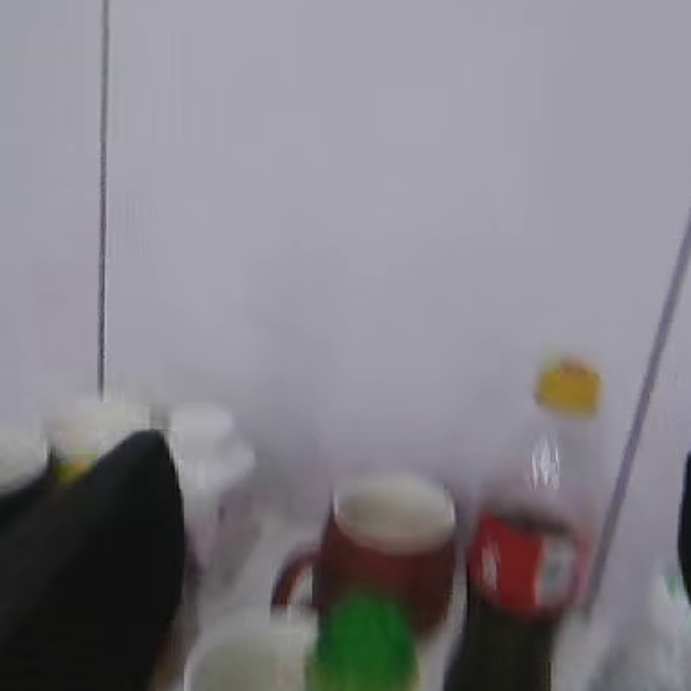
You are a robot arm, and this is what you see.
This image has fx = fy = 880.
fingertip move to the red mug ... 0.024 m to the left; 0.275 m down; 0.340 m forward.
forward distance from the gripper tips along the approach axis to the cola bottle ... 0.229 m.
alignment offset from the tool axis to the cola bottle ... 0.046 m to the right; 0.200 m down.
